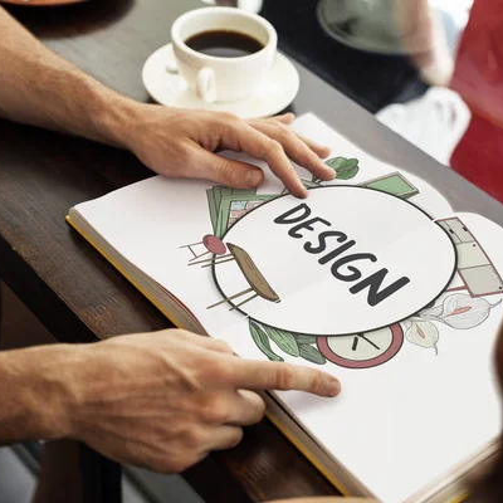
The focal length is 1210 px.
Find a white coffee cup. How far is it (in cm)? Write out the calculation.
Location: (218, 68)
Edges: (171, 38), (270, 68)
Size in the image = √((270 - 171)² + (68 - 38)²) = 103 px
Actual size ≈ 9.5 cm
Depth = focal length × actual size / size in the image = 1210 × 9.5 / 103 = 111.6 cm
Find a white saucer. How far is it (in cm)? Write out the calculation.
Location: (243, 108)
Edges: (141, 77), (297, 93)
Size in the image = √((297 - 141)² + (93 - 77)²) = 157 px
Actual size ≈ 14.7 cm
Depth = focal length × actual size / size in the image = 1210 × 14.7 / 157 = 113.3 cm
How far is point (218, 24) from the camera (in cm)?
115.5
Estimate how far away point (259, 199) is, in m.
1.02
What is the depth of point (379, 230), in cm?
99.7
